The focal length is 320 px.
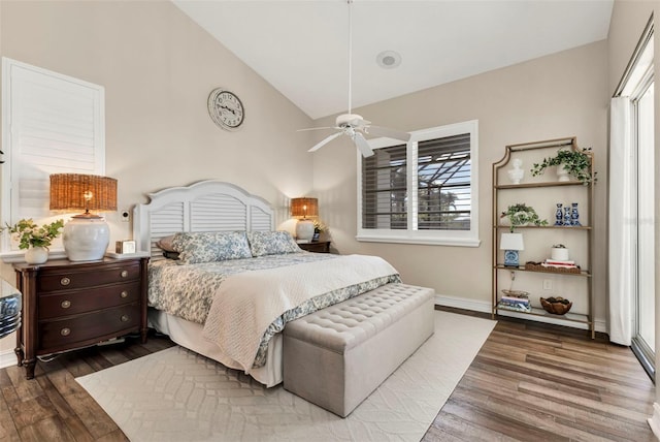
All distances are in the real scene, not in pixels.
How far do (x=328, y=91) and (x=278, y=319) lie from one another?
3968 mm

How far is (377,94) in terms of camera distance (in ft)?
16.1

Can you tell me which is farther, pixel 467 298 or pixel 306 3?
pixel 467 298

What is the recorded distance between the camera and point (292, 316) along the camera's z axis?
228 cm

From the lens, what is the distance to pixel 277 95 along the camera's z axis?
525 centimetres

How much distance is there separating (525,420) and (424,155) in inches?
136

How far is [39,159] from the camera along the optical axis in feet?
9.41

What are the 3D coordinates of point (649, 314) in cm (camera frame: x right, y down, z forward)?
(279, 82, 279)

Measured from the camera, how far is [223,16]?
3.96 m

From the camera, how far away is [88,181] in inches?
110

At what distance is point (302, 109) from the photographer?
570cm

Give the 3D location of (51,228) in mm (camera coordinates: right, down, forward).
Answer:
(-2261, 63, 2590)

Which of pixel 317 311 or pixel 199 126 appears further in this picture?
pixel 199 126

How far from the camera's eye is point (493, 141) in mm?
4031

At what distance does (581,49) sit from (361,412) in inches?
168

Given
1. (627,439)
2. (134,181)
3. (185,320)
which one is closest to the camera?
(627,439)

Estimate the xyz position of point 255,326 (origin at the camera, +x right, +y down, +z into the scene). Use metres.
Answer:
(-0.50, 0.71, 2.15)

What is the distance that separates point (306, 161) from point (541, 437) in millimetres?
4882

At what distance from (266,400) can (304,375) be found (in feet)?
1.03

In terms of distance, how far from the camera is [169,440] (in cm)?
177

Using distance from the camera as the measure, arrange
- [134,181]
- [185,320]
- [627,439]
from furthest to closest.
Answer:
[134,181] → [185,320] → [627,439]

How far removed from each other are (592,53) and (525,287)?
8.74 ft

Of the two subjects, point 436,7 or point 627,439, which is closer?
point 627,439
